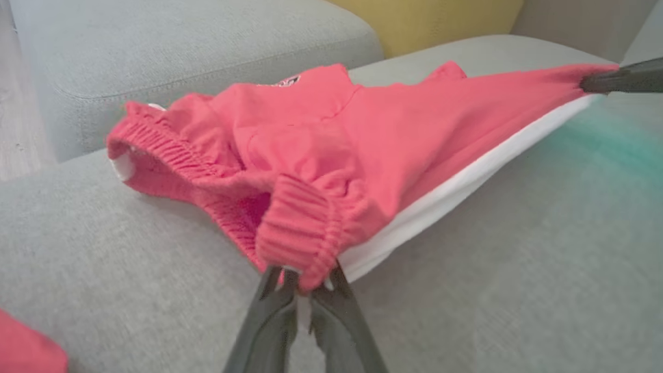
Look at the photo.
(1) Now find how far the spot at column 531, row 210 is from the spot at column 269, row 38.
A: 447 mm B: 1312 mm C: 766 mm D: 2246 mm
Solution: A: 447 mm
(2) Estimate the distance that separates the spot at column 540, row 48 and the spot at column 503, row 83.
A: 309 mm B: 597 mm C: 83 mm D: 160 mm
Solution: A: 309 mm
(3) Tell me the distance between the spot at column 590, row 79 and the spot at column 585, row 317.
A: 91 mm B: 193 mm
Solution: B: 193 mm
